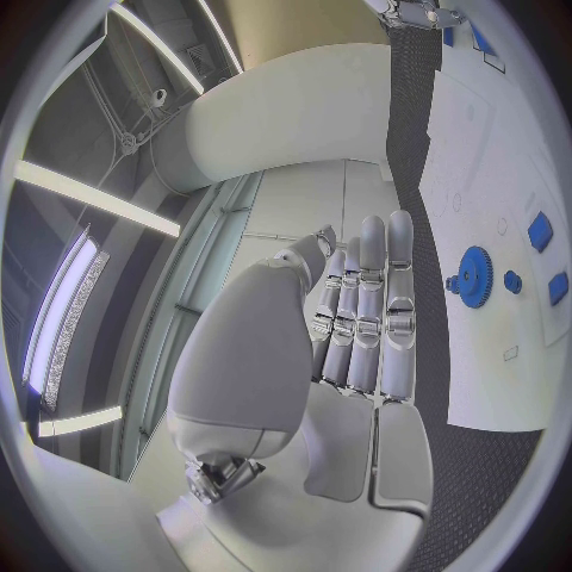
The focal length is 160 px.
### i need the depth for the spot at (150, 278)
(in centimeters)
Estimated at 135.6 cm.

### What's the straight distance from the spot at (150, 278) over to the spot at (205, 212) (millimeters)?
Best guess: 884 mm.

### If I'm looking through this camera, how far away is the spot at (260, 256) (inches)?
Its depth is about 45.7 in.

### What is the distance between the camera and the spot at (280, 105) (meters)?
The depth is 0.857 m.

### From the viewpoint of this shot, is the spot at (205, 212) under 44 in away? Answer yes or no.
no

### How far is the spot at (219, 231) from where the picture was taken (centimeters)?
Its depth is about 180.4 cm.

